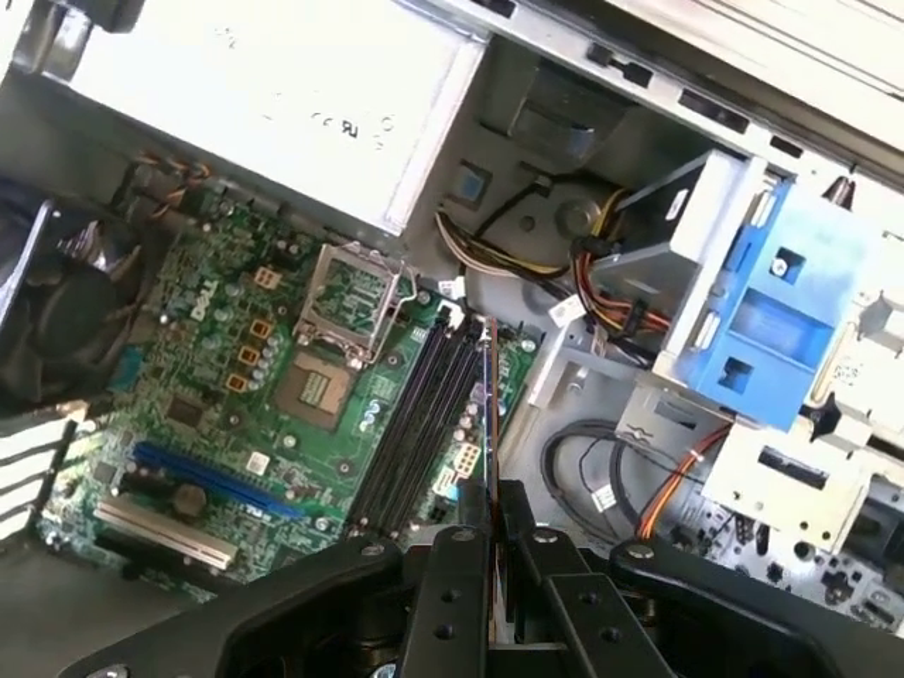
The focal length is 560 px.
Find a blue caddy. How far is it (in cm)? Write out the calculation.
Pixel: (763, 310)
Endpoints: (728, 407), (827, 201)
Apparent size = √((827 − 728)² + (407 − 201)²) = 229 px
Physical size ≈ 8.2 cm
Depth = focal length × physical size / apparent size = 560 × 8.2 / 229 = 20.1 cm
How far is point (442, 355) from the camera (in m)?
0.346
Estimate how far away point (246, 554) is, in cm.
35.6
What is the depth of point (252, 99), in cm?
19.9
